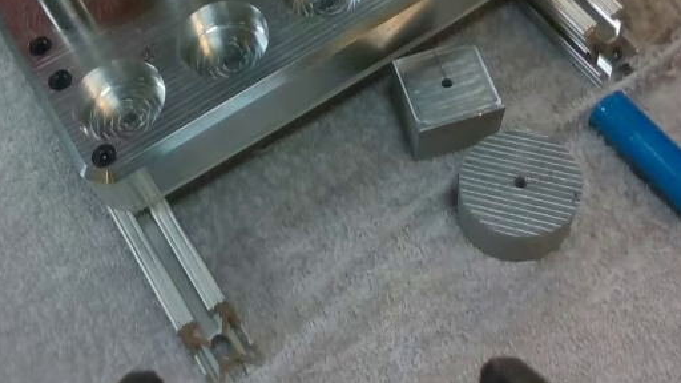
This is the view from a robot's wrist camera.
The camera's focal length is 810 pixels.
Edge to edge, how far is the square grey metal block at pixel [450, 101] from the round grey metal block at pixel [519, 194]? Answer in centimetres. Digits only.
1.0

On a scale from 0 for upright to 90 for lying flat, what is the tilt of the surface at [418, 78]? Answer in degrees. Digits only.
88

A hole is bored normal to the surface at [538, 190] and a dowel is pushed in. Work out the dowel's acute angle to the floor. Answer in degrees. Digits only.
89

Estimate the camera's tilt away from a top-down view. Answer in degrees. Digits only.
26

